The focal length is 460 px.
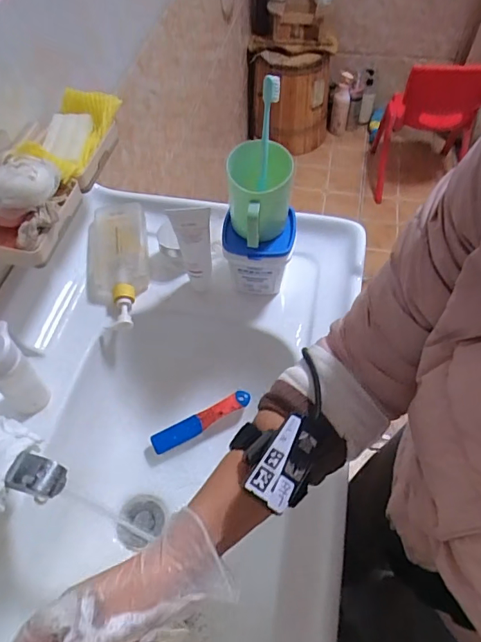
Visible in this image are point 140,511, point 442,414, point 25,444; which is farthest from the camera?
point 140,511

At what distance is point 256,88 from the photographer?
6.345ft

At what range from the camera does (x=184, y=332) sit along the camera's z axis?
69.2 centimetres

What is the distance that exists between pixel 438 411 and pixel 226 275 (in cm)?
45.3

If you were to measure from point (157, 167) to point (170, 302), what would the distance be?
21.57 inches

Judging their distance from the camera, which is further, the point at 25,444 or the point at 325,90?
the point at 325,90

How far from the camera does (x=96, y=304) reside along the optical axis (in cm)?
67.8

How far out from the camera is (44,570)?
0.55 m

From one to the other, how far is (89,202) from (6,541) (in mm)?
492

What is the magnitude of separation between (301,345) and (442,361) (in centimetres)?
36.9

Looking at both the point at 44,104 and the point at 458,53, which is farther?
the point at 458,53

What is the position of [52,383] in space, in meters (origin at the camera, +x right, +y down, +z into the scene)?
(-0.248, 0.083, 0.606)

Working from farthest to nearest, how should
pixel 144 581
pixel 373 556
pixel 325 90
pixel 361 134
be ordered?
pixel 361 134 > pixel 325 90 > pixel 373 556 > pixel 144 581

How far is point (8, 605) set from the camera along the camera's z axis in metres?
0.50

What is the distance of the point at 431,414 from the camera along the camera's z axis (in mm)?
277

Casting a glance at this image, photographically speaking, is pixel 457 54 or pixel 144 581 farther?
pixel 457 54

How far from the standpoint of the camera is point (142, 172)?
1.01 m

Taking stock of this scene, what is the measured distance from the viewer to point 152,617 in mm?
307

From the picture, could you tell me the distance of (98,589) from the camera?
0.31 meters

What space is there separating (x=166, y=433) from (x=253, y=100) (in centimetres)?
170.8

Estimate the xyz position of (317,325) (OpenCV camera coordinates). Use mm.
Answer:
(111, 7, 657)

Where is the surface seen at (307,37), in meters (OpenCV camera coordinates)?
(0.277, -1.166, 1.892)

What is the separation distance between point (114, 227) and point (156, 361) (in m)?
0.22
